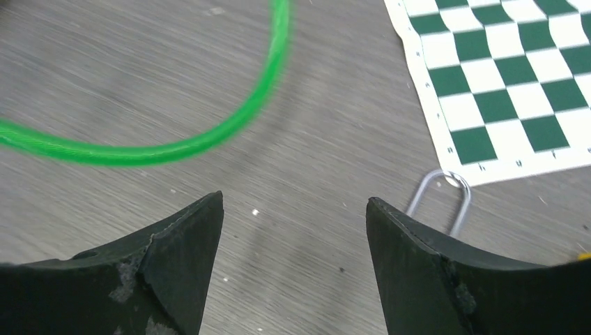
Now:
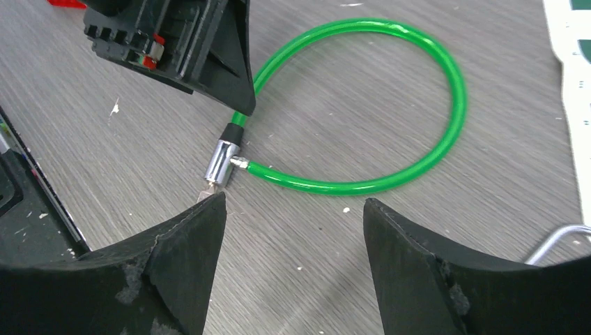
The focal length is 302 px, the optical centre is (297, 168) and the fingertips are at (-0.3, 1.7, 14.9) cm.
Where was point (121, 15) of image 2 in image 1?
out of view
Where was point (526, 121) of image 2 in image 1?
[385, 93]
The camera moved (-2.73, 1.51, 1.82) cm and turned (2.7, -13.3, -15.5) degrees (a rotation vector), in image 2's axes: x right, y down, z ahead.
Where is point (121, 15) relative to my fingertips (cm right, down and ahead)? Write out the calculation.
Same point in image 1: out of view, so can't triangulate
Depth by eye ≈ 17.6 cm
Right of the camera ≈ -10.4 cm
Down from the camera ≈ -9.0 cm
From the fingertips = (right, down, depth) − fingertips = (-10.4, -9.0, 17.6) − (-0.3, 1.7, 14.9) = (-10.1, -10.7, 2.7) cm
Between the fingers? no
